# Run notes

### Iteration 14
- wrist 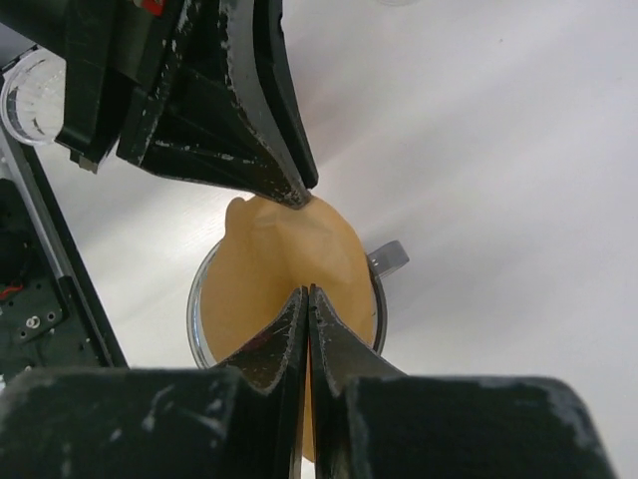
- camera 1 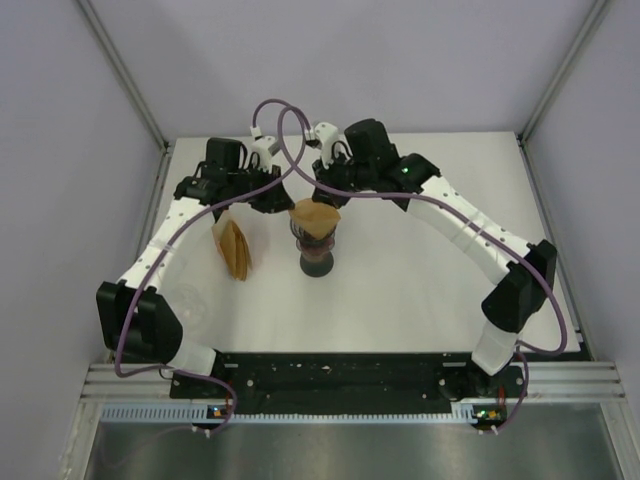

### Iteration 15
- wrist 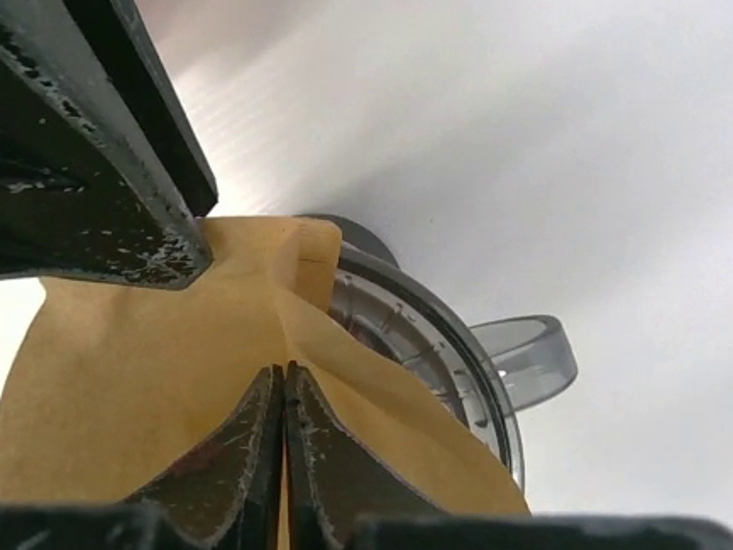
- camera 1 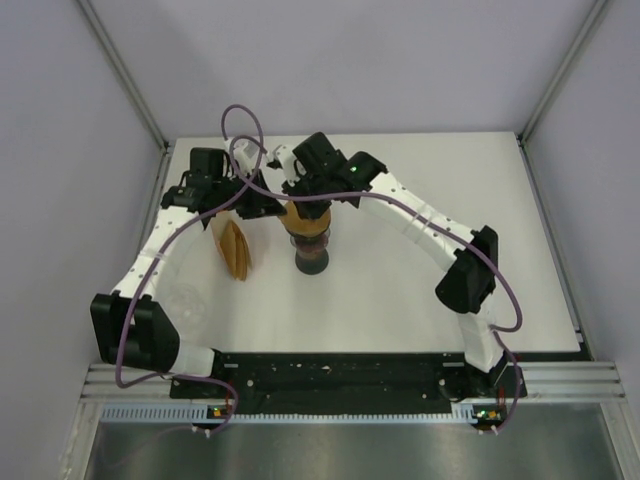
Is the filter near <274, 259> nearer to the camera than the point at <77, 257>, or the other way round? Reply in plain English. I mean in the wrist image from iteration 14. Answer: The filter near <274, 259> sits closer.
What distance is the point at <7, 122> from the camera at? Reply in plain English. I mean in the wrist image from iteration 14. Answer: Maybe 15.9 inches.
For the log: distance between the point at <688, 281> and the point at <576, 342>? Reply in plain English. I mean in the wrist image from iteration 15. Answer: My estimate is 2.4 inches.
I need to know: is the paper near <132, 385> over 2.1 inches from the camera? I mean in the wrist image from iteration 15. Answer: Yes
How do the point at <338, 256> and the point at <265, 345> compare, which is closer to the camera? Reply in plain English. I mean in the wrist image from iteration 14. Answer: It's the point at <265, 345>.
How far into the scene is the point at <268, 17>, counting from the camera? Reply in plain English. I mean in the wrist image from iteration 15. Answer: 12.7 inches.
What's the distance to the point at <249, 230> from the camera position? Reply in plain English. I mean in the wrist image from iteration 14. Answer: Maybe 7.7 inches.
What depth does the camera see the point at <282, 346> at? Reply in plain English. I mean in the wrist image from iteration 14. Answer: The depth is 3.5 inches.
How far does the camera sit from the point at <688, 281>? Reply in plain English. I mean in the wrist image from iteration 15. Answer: The depth is 13.6 inches.
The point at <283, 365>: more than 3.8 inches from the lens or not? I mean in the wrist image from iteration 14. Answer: No
